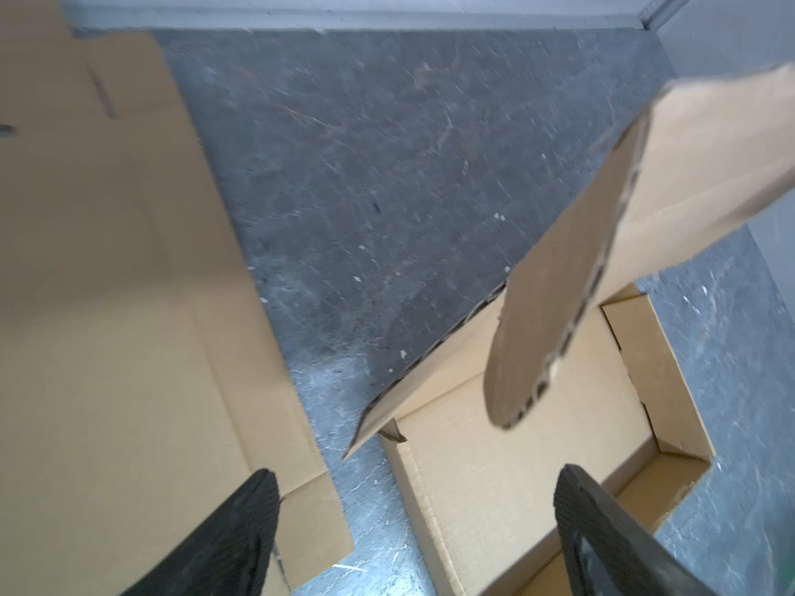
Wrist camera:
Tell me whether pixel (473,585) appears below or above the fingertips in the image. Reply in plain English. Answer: Pixel (473,585) appears below the fingertips in the image.
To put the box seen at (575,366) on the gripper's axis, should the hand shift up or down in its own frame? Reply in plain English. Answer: In the gripper frame, the vertical direction toward the box seen at (575,366) is down.
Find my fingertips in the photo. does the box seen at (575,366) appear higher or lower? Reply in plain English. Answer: In the photo, the box seen at (575,366) appears higher than the fingertips.
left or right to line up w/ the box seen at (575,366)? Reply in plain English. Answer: To line up with the box seen at (575,366), the gripper must shift right.
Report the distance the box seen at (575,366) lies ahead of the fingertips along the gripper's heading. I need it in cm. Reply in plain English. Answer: Depth-wise, along the approach, the box seen at (575,366) lies in front of the fingers by 22.3 cm.
